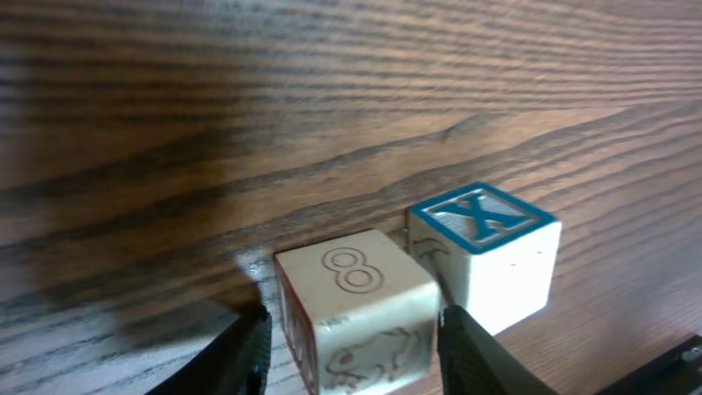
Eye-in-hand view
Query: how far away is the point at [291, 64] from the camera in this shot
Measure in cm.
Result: 7.7 cm
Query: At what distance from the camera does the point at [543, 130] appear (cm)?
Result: 12.1 cm
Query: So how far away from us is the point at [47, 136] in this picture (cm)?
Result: 6.3 cm
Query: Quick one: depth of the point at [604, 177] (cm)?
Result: 14.9 cm
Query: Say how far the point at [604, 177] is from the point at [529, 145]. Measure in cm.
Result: 5.6 cm
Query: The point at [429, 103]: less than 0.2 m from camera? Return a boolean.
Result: true
